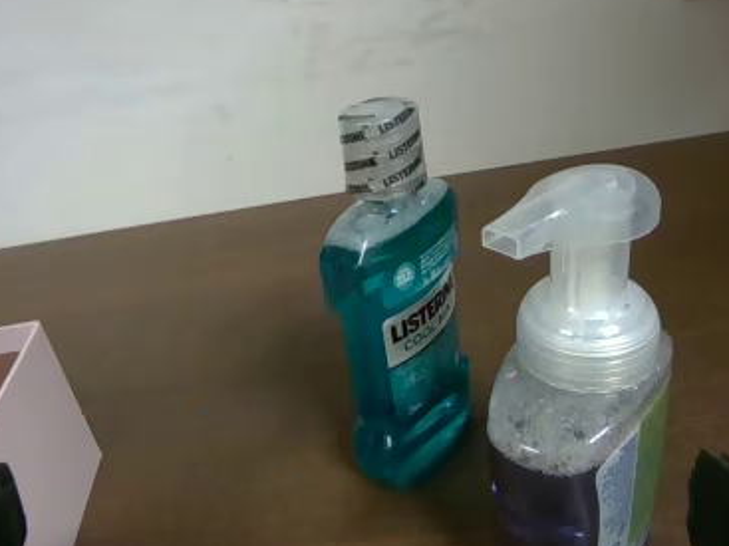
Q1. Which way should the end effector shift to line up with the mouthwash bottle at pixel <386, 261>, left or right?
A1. right

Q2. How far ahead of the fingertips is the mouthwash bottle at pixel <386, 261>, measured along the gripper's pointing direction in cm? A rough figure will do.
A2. 16 cm

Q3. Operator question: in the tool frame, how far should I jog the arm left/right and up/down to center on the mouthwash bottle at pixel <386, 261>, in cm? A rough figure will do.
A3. right by 2 cm, then down by 3 cm

